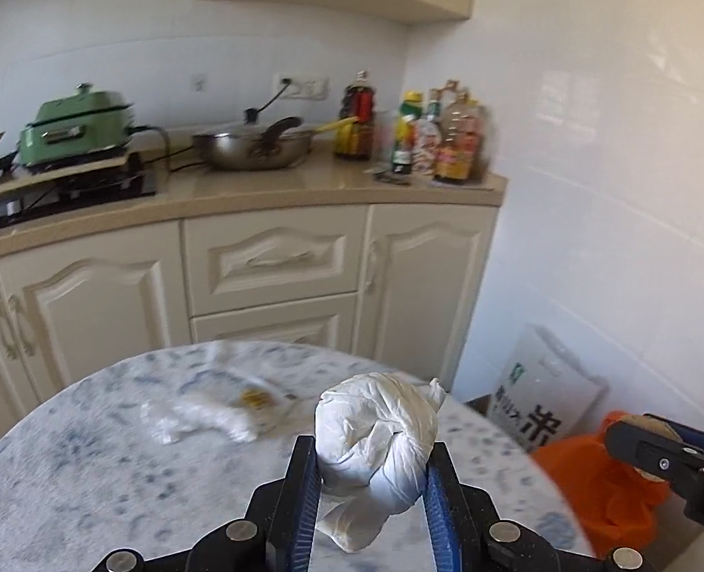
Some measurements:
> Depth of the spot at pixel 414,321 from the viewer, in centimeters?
116 cm
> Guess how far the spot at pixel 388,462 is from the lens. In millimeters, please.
102 mm
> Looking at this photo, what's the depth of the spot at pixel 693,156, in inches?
23 in
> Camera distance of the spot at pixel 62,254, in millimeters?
640 mm
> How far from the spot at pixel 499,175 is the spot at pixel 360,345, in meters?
0.61 m
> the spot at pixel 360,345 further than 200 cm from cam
no
